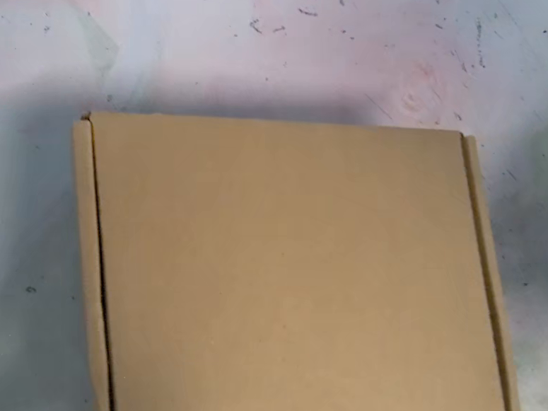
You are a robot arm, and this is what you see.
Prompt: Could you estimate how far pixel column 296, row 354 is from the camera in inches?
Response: Somewhere near 6.0 inches.

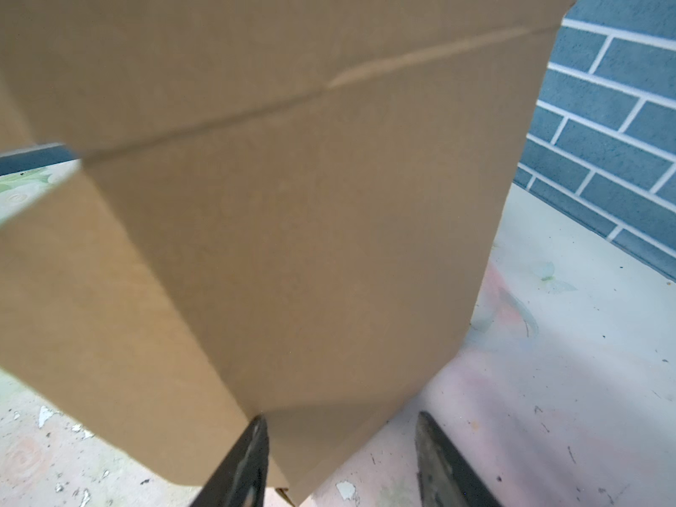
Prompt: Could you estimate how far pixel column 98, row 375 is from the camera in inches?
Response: Somewhere near 3.1 inches.

